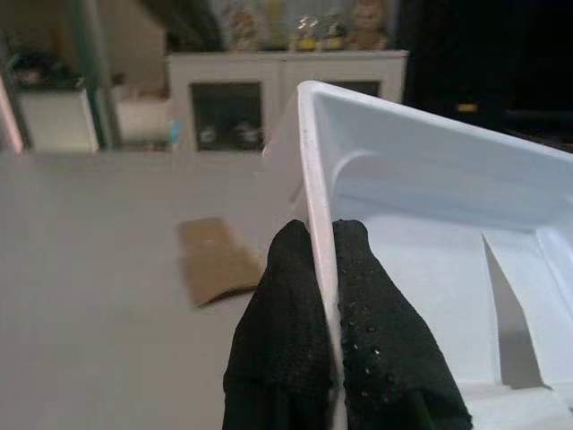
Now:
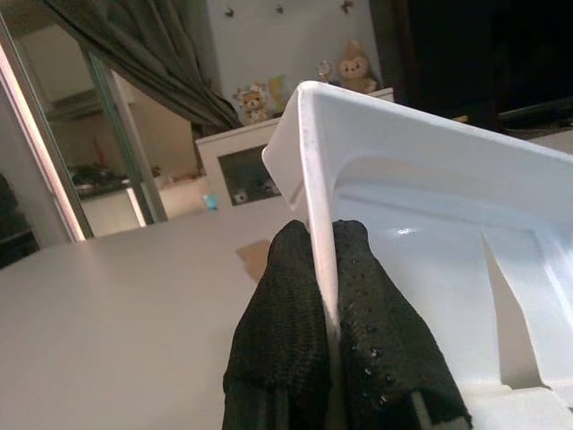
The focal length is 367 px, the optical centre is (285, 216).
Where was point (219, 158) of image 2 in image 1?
[192, 85]
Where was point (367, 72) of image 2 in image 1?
[380, 26]
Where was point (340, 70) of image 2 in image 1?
[351, 15]
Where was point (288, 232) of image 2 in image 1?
on the gripper
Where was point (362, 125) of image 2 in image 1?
moved
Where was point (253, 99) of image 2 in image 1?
[245, 22]
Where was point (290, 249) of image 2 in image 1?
on the gripper
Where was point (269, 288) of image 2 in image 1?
on the gripper
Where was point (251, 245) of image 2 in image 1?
[200, 217]
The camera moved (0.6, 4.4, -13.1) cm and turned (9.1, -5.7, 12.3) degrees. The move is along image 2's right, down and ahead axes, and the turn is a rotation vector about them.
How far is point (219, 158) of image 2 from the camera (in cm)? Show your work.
Match in image 1: (192, 85)
Lens distortion: small
Without the rotation = (192, 85) rotated by (-9.1, 5.7, -12.3) degrees = (215, 167)
Disparity in y = 167 − 158 = 9 px, too small to triangulate
Depth by eye ≈ 125.8 cm
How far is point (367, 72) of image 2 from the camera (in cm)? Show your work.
Match in image 1: (380, 26)
Lens distortion: small
Without the rotation = (380, 26) rotated by (-9.1, 5.7, -12.3) degrees = (376, 72)
Disparity in x = 376 − 367 = 9 px, too small to triangulate
Depth by eye ≈ 133.8 cm
